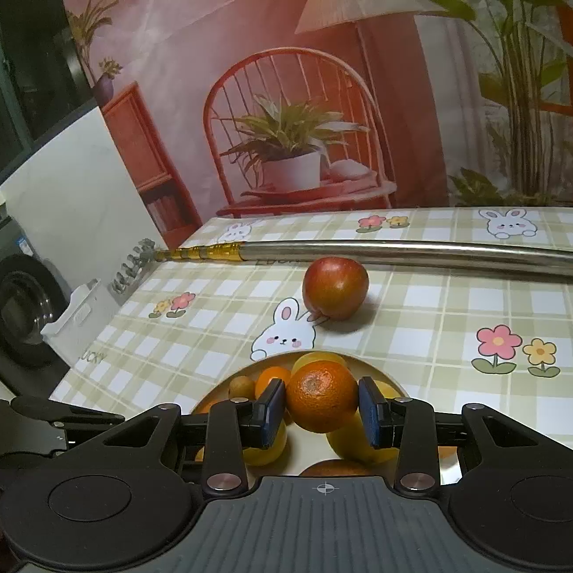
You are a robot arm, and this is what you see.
Question: How much jaw opening does the red apple require? Measure in millimetres.
Answer: About 63 mm

Question: Compare the depth of the red apple and the yellow lemon near (350, 444); which is closer to the camera?
Answer: The yellow lemon

Question: Distance of the yellow lemon near (350, 444) relative to the red apple near (335, 283)? Measure in millimetres.
Answer: About 163 mm

